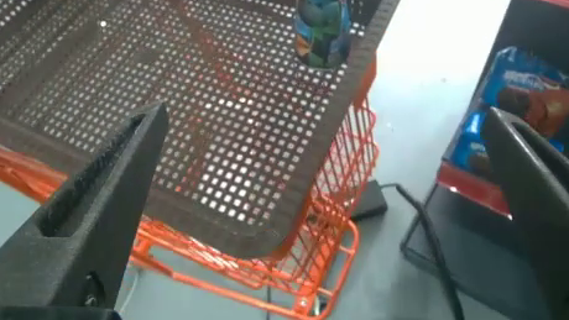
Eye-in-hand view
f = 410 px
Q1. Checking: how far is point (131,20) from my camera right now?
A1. About 54.9 cm

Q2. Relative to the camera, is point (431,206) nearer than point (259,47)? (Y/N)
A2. N

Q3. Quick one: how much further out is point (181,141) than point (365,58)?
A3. About 8.0 cm

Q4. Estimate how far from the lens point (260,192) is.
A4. About 40.3 cm

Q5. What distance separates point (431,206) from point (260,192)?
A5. About 91.5 cm

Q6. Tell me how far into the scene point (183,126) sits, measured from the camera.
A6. About 45.0 cm

